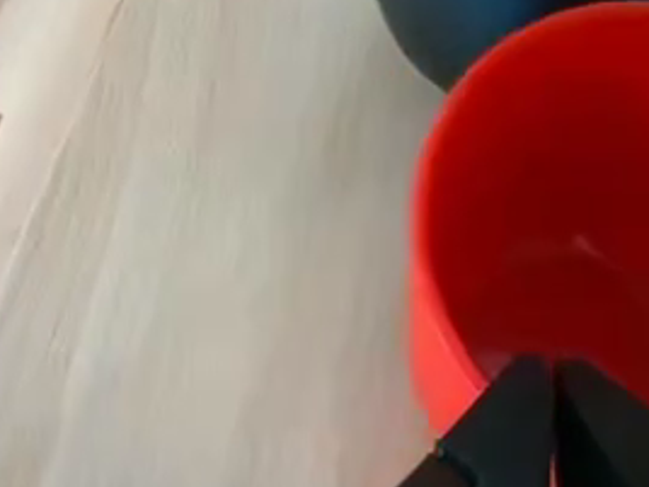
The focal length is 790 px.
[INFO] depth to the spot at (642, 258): 6 in
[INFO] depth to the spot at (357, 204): 9 in
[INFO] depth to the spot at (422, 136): 10 in
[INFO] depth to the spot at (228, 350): 8 in
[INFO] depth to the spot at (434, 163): 5 in
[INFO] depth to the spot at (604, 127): 6 in
